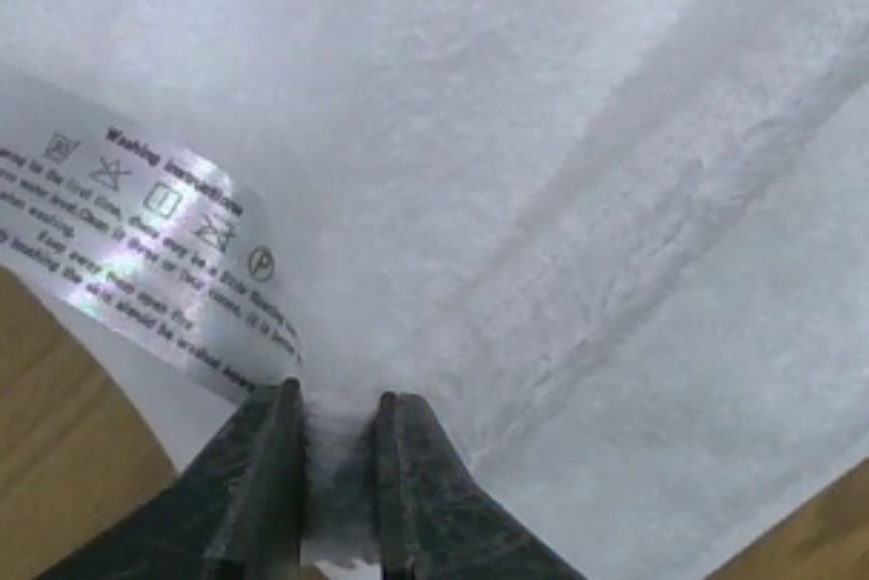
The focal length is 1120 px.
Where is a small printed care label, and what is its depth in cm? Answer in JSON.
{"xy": [107, 215], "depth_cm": 19.0}
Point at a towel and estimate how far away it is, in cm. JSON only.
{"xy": [704, 1], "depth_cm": 18.0}
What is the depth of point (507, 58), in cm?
18.4
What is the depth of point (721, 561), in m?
0.204
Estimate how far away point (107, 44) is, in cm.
19.3
